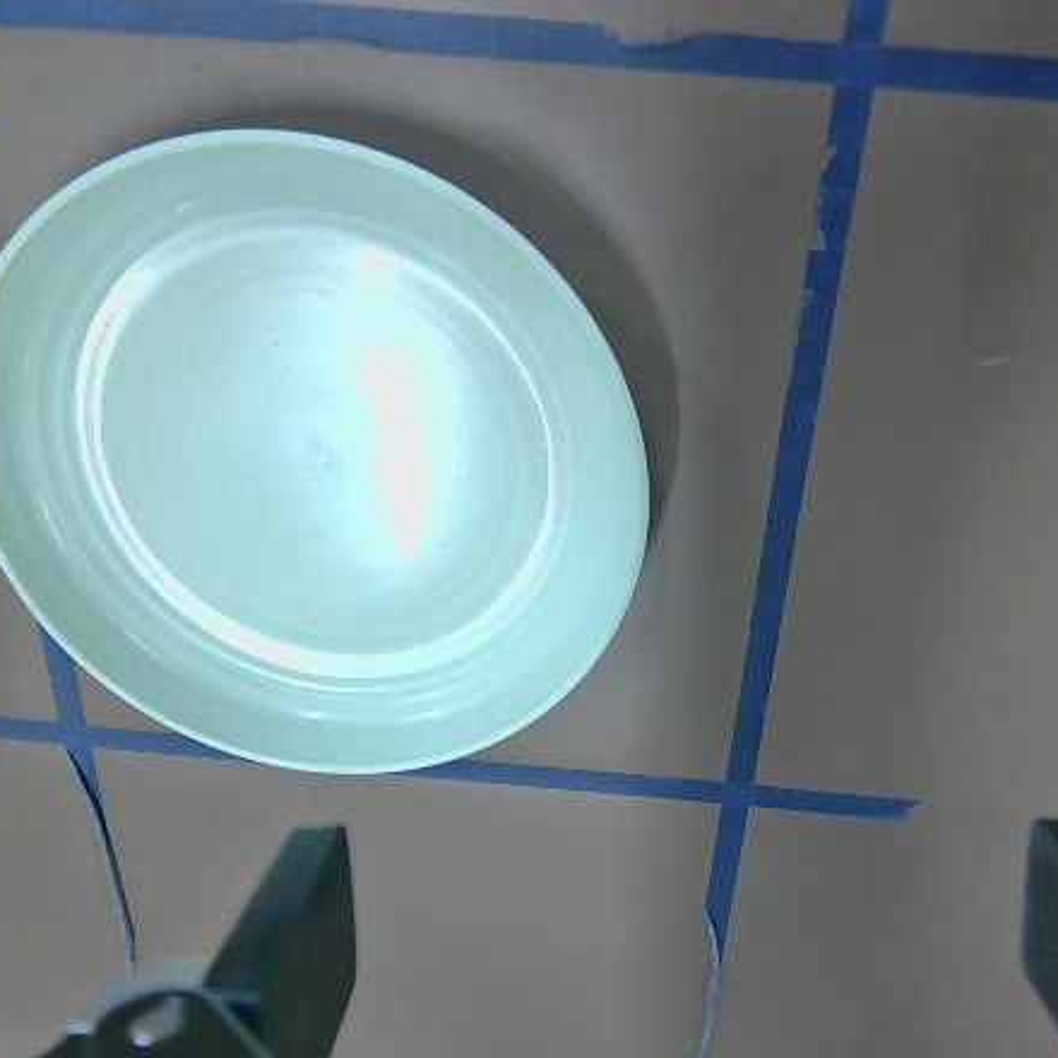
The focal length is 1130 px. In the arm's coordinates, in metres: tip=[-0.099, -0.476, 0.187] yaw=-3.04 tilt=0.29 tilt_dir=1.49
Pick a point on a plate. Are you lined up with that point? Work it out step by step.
Plate: pixel (301, 431)
Where the gripper would land: (690, 402)
Gap right in the picture ≈ -0.113 m
Gap up in the picture ≈ -0.008 m
Picture right, in the arm's axes = (cos(yaw), sin(yaw)) = (cos(-3.04), sin(-3.04)) = (-0.995, -0.101)
Picture up, in the arm's axes = (-sin(yaw), cos(yaw)) = (0.101, -0.995)
Move = gap right × picture right + gap up × picture up = -0.113 × (-0.995, -0.101) + (-0.008) × (0.101, -0.995) = (0.112, 0.019) m
New position = tip + move = (-0.099, -0.476) + (0.112, 0.019) = (0.013, -0.457) m
Distance to move = √(0.112² + 0.019²) = 0.114 m
Lined up (within 0.02 m)? 0.114 ≥ 0.02, so no
